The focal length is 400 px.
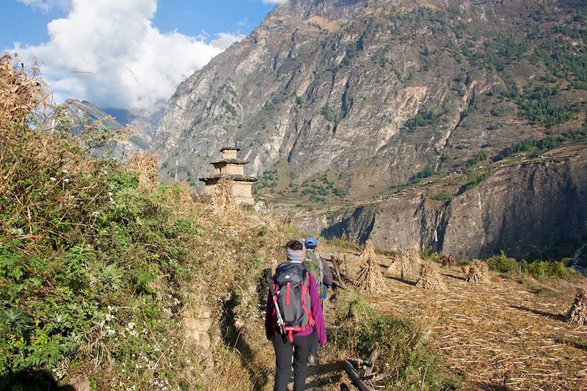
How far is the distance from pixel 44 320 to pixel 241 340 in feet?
11.6

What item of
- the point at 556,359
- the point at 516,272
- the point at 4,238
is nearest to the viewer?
the point at 4,238

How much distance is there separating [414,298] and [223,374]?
7447mm

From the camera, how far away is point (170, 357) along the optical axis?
4.07 meters

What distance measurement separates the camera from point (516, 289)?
1359 cm

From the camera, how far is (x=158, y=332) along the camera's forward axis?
4.05m

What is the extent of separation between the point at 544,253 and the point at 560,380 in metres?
70.2

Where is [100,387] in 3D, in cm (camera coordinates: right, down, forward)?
(-163, 163, 342)

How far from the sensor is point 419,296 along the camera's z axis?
11.4 meters

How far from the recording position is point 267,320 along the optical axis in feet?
13.9

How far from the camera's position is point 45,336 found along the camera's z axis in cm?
302

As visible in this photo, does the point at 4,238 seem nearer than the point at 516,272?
Yes

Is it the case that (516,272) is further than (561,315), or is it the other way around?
(516,272)

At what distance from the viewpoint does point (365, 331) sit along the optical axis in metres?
6.78

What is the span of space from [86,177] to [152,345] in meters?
1.78

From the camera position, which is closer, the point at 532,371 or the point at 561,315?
the point at 532,371

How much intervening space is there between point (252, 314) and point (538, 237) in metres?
88.8

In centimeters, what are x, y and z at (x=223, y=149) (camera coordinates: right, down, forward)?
(-612, -404, 3519)

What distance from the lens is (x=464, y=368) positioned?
6.50 metres

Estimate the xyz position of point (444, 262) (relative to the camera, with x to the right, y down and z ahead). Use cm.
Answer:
(807, 361, 2156)

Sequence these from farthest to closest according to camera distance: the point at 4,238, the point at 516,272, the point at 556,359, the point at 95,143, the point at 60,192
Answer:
the point at 516,272
the point at 556,359
the point at 95,143
the point at 60,192
the point at 4,238

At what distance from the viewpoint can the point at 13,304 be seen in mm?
2963

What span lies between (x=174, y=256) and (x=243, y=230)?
2.56 metres
